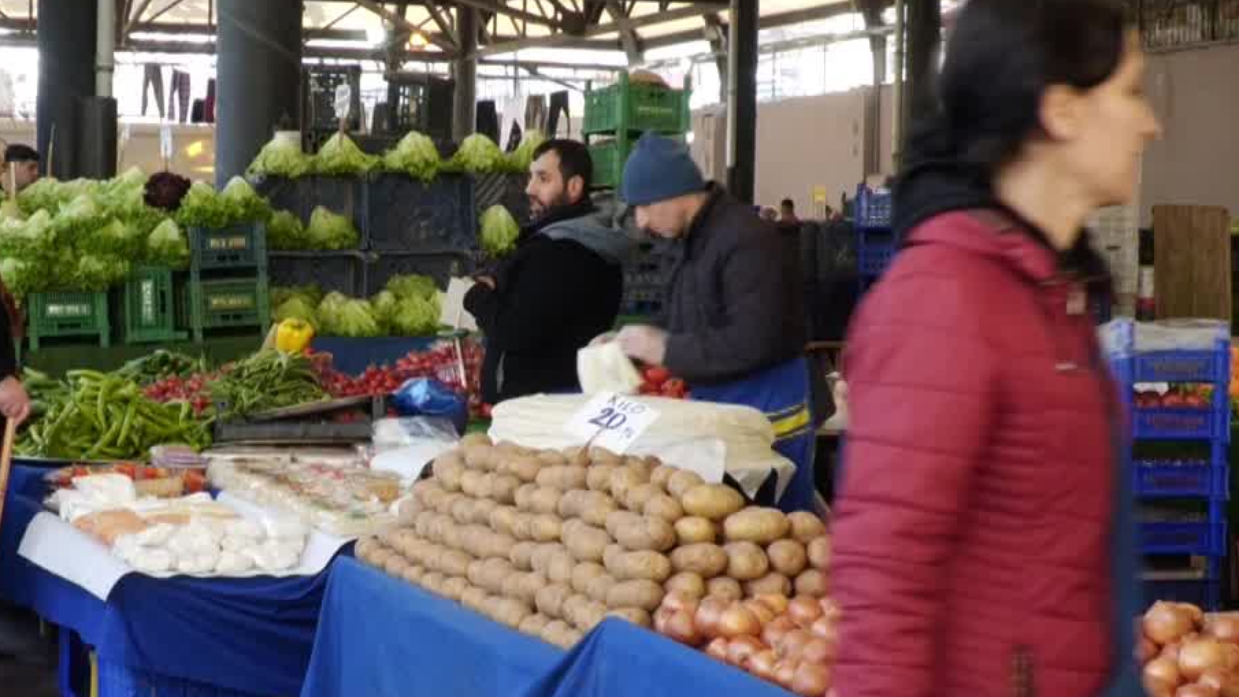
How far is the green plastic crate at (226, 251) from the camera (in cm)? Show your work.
Opposite edges: (188, 248), (267, 248)
Physical size ≈ 28.4 cm
Size in pixels = 267 − 188 = 79 px
Focal length ≈ 2440 px
Depth = focal length × physical size / size in pixels = 2440 × 28.4 / 79 = 877.2 cm
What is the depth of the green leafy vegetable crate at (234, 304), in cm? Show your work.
Opposite edges: (188, 304), (270, 304)
Physical size ≈ 29.7 cm
Size in pixels = 270 − 188 = 82 px
Depth = focal length × physical size / size in pixels = 2440 × 29.7 / 82 = 883.8 cm
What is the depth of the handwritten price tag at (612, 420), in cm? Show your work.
Opposite edges: (566, 423), (654, 422)
Physical size ≈ 19.5 cm
Size in pixels = √((654 − 566)² + (423 − 422)²) = 88 px
Depth = focal length × physical size / size in pixels = 2440 × 19.5 / 88 = 540.7 cm
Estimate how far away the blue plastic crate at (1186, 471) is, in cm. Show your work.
Opposite edges: (1133, 471), (1228, 471)
Physical size ≈ 30.5 cm
Size in pixels = 1228 − 1133 = 95 px
Depth = focal length × physical size / size in pixels = 2440 × 30.5 / 95 = 783.4 cm
